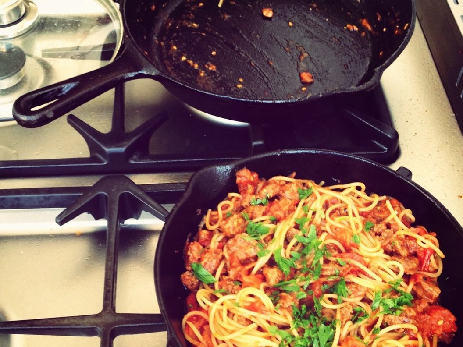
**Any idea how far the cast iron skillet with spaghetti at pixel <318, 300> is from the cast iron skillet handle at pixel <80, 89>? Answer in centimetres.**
I'd say 27.5 centimetres.

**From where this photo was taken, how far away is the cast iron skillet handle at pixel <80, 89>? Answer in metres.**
Close to 0.718 metres.

